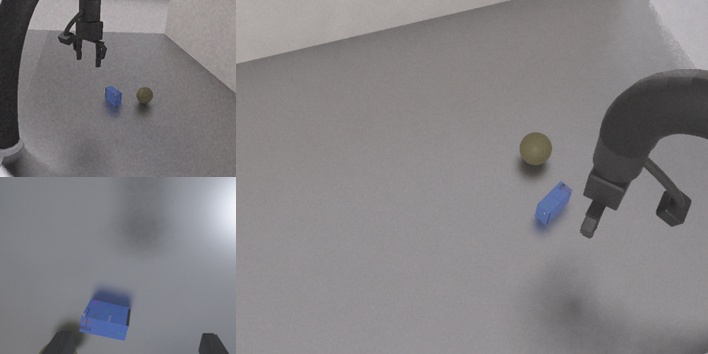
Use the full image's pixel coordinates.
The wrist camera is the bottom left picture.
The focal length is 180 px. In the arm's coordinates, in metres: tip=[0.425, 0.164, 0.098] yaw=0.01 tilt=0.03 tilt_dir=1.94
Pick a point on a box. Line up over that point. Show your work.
Box: pixel (105, 319)
Spot straight below the gripper: (140, 263)
Gap right in the image ≈ -0.050 m
Gap up in the image ≈ -0.075 m
Image right, in the arm's axes = (cos(yaw), sin(yaw)) = (cos(0.01), sin(0.01)) = (1.000, 0.010)
Image up, in the arm's axes = (-sin(yaw), cos(yaw)) = (-0.010, 1.000)
Move = gap right × image right + gap up × image up = -0.050 × (1.000, 0.010) + (-0.075) × (-0.010, 1.000) = (-0.049, -0.075) m
New position = tip + move = (0.425, 0.164) + (-0.049, -0.075) = (0.376, 0.089) m
Distance to move = √((-0.049)² + (-0.075)²) = 0.090 m
Lined up to begin with (within 0.02 m)? 0.090 ≥ 0.02, so no
